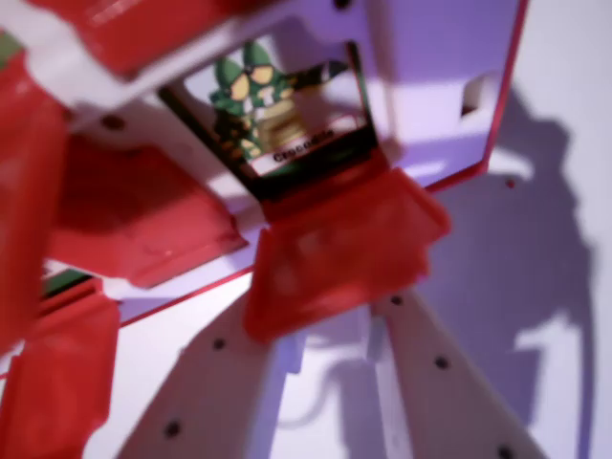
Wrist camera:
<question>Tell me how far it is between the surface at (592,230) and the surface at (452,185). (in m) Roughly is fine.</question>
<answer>0.05 m</answer>
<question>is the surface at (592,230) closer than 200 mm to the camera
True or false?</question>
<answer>True</answer>
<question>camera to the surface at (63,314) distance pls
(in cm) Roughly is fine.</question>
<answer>7 cm</answer>
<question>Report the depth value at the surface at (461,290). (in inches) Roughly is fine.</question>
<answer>4 in</answer>
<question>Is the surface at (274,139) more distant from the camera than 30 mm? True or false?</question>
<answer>True</answer>
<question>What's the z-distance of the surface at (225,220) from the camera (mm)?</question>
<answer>61 mm</answer>
